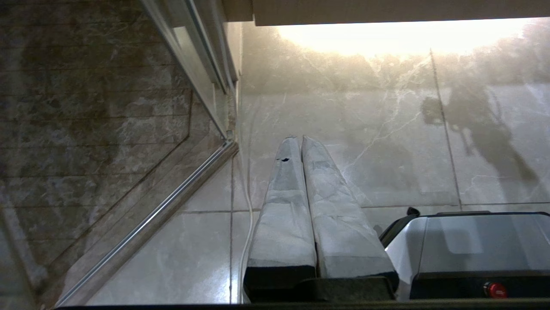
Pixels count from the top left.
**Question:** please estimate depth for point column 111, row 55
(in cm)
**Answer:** It's roughly 73.6cm from the lens.

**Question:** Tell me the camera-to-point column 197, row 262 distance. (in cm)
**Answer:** Around 60.8cm.

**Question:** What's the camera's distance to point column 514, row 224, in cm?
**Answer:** Depth: 42.1cm.

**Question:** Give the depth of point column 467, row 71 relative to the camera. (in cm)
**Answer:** I'd say 72.8cm.

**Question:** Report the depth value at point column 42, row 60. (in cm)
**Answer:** 73.6cm.

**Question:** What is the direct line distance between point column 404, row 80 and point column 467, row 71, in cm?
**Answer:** Best guess: 17.3cm.

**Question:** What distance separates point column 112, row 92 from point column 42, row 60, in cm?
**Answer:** Roughly 22.3cm in a straight line.

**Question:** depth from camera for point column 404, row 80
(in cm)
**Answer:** About 72.3cm from the camera.

